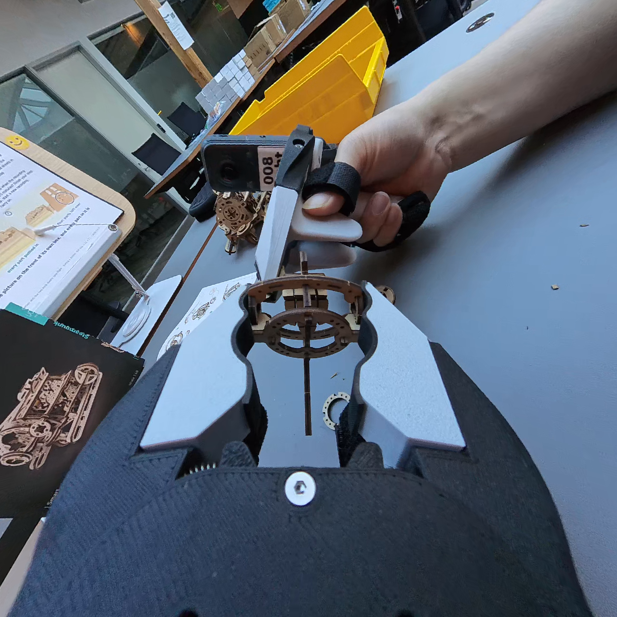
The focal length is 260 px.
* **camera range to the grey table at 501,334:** 15.1 cm
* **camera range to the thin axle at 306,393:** 14.1 cm
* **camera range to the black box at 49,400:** 30.9 cm
